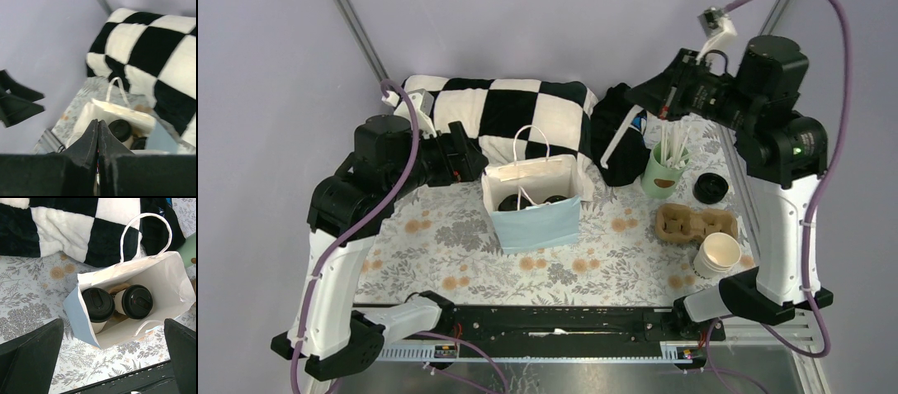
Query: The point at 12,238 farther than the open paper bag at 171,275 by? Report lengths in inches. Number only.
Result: 2.3
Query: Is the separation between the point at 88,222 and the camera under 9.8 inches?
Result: no
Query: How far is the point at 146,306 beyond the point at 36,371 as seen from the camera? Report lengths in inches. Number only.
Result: 13.3
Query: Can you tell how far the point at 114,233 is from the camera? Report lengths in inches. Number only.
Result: 18.3
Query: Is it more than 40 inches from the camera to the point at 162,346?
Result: no
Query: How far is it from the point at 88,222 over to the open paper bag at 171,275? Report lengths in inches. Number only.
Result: 9.3
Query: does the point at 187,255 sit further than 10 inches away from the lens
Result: yes
